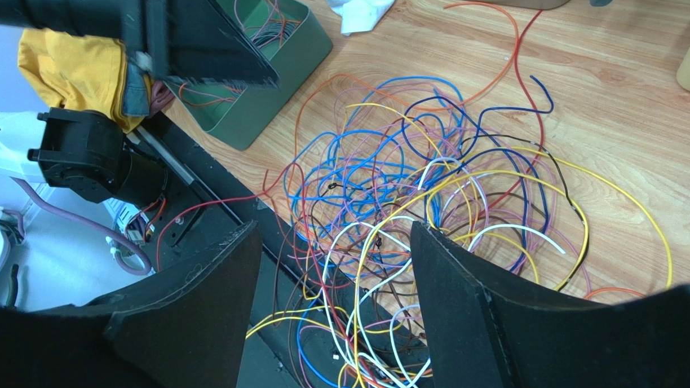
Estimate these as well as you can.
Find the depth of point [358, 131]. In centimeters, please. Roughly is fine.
38 centimeters
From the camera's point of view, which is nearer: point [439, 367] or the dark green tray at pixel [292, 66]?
point [439, 367]
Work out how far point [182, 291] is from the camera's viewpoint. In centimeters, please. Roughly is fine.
8 centimeters
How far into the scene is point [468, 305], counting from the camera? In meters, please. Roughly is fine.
0.08 meters
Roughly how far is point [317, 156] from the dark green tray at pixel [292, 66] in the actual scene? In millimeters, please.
111 millimeters
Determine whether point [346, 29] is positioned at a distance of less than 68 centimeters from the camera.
yes
